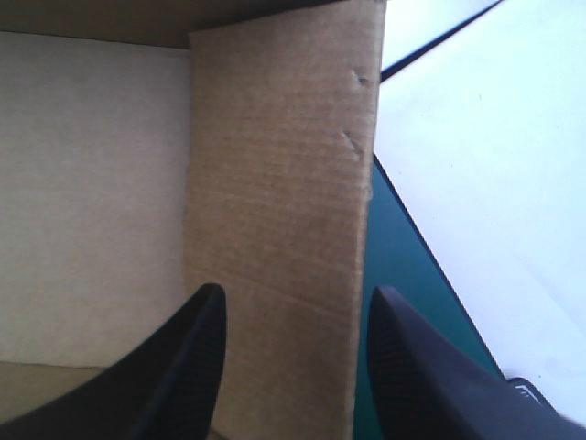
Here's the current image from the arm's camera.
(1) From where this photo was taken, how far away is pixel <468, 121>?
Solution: 25.5 cm.
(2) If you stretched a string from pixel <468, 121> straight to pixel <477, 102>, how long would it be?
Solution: 1.2 cm.
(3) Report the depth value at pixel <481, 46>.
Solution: 25.2 cm.
